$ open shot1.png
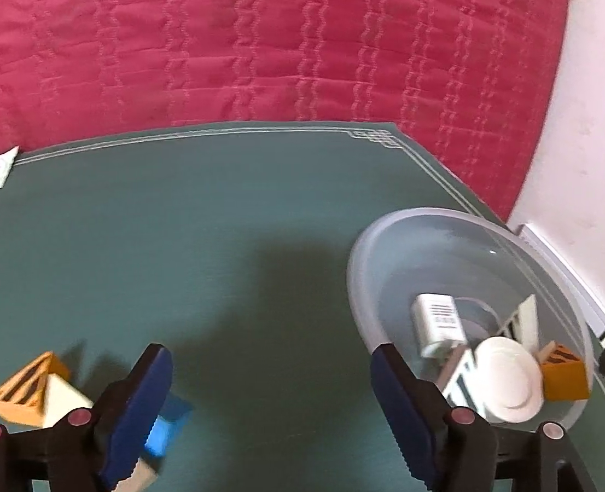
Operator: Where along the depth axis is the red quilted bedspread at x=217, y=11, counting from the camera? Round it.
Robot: It's 15 inches away.
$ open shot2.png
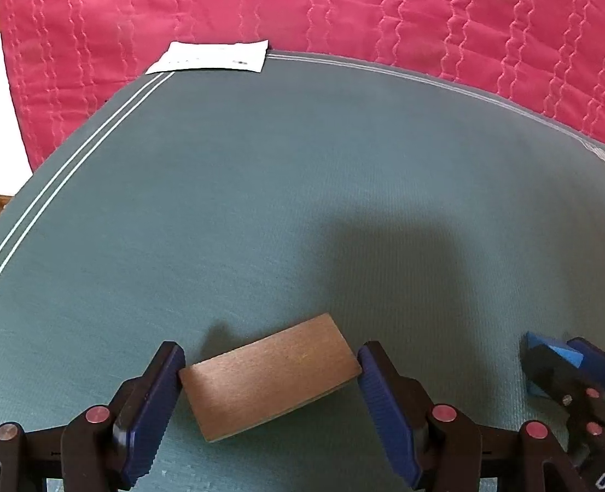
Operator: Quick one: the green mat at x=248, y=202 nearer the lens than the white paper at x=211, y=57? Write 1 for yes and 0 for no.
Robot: 1
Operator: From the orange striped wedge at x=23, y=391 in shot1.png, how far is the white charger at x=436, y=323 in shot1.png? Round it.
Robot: Roughly 10 inches.
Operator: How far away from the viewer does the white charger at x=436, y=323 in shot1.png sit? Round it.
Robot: 8 inches, roughly.
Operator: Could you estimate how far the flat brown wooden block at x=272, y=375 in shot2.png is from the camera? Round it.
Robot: It's about 4 inches away.
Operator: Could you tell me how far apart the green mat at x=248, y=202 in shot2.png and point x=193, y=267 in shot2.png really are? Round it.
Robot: Around 2 inches.
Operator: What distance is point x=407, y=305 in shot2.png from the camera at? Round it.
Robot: Its depth is about 7 inches.
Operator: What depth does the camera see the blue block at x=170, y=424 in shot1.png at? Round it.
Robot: Looks like 6 inches.
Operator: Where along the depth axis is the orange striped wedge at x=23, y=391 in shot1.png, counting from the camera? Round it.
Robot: It's about 5 inches away.
